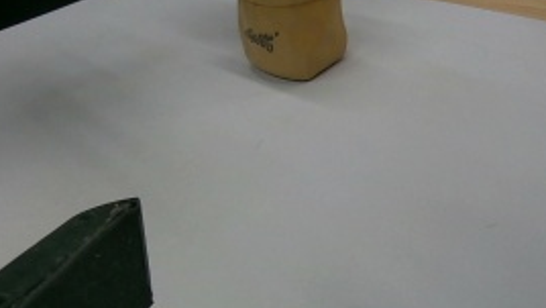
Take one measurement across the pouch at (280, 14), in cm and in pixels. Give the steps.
Real size ≈ 7.6 cm
Opposite edges: (239, 20), (342, 7)
Apparent size = √((342 − 239)² + (20 − 7)²) = 104 px
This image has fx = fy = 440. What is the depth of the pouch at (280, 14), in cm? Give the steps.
Distance = focal length × real size / apparent size = 440 × 7.6 / 104 = 32.2 cm
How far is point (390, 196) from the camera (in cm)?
23.2
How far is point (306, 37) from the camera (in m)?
0.314
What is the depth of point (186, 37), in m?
0.428
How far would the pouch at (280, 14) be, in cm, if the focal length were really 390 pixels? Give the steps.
Distance = focal length × real size / apparent size = 390 × 7.6 / 104 = 28.5 cm
